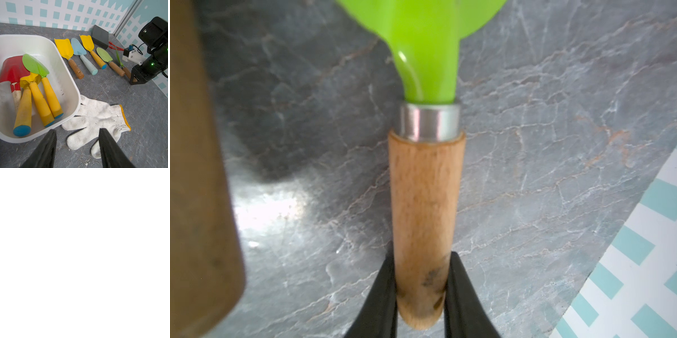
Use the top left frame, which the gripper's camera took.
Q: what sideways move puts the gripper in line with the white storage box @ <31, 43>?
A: Roughly 13.4 centimeters left for the white storage box @ <31, 43>.
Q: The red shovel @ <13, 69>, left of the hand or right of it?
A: The red shovel @ <13, 69>? left.
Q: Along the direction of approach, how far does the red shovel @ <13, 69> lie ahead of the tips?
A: 15.5 centimeters from the fingertips.
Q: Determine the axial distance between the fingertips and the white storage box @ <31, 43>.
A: 23.4 centimeters from the fingertips.
